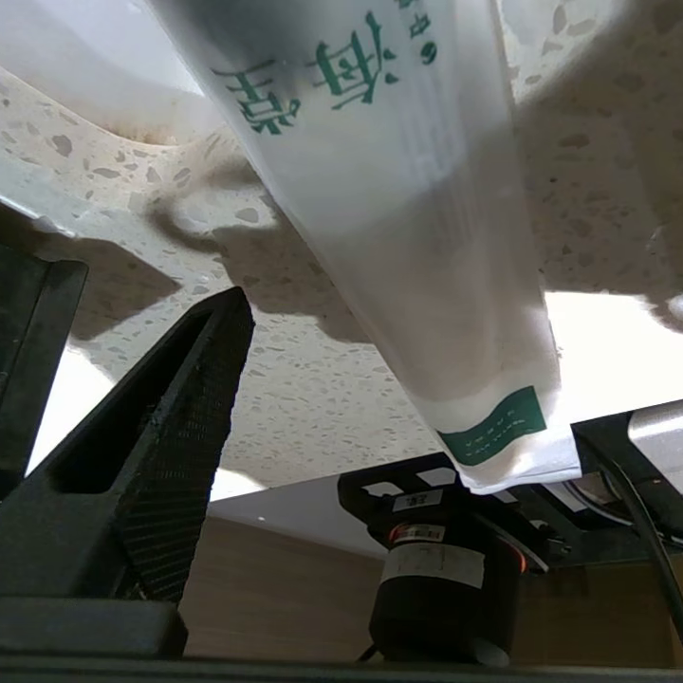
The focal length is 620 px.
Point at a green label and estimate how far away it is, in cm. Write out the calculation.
Location: (475, 444)
Edges: (451, 452), (538, 405)
Span in pixels = √((538 − 451)² + (452 − 405)²) = 99 px
Actual span ≈ 2.7 cm
Depth = focal length × actual span ÷ span in pixels = 620 × 2.7 ÷ 99 = 16.9 cm
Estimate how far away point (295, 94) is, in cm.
6.7
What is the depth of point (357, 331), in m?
0.146
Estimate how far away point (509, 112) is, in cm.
8.7
